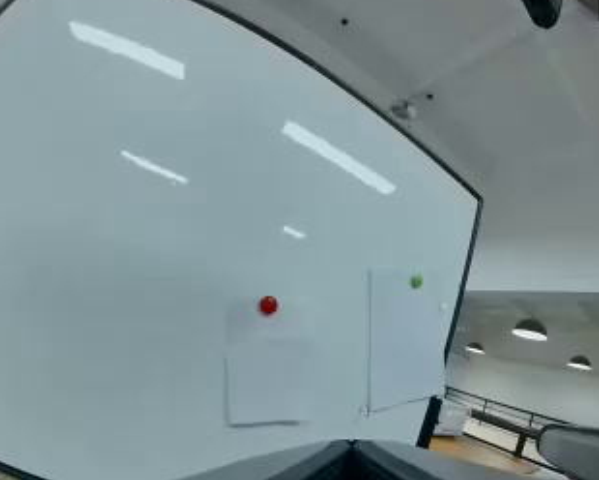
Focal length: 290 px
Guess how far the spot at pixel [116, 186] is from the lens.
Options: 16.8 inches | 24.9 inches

16.8 inches

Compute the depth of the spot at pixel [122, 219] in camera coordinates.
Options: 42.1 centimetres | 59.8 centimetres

42.1 centimetres

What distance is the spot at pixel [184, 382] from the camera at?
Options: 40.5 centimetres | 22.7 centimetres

40.5 centimetres

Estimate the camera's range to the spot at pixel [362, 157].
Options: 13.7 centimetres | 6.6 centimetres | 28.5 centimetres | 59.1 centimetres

59.1 centimetres

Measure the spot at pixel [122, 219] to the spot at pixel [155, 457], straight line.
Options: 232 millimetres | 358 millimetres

358 millimetres

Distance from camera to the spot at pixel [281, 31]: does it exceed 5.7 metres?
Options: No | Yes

No

